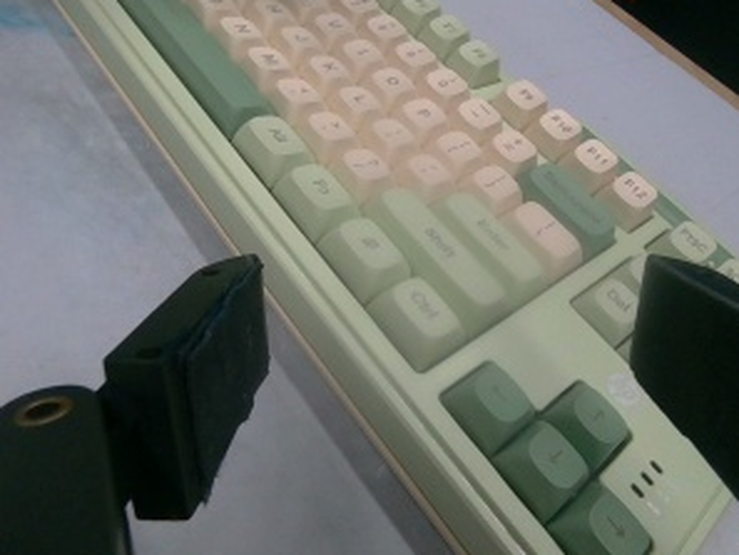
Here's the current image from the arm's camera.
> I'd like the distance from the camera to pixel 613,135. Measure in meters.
Roughly 0.294 m
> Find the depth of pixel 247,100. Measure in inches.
Roughly 6.8 in
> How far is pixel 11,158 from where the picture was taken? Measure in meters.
Roughly 0.170 m
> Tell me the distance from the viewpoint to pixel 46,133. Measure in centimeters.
Roughly 18.0 cm
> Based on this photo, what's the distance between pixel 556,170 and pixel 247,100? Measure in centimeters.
Roughly 10.6 cm
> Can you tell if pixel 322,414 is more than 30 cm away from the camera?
Nope
